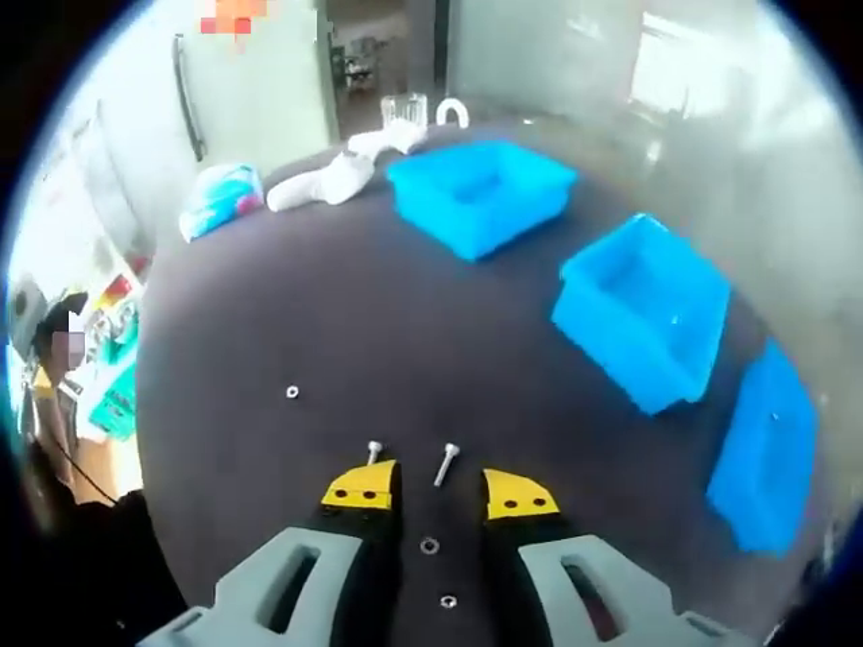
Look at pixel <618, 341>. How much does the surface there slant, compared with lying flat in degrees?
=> About 87°
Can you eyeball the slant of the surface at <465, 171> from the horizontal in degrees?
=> About 63°
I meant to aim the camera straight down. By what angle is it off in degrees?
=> About 36°
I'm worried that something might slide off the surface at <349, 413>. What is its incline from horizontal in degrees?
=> About 0°
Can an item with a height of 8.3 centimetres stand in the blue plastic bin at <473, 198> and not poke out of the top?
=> No
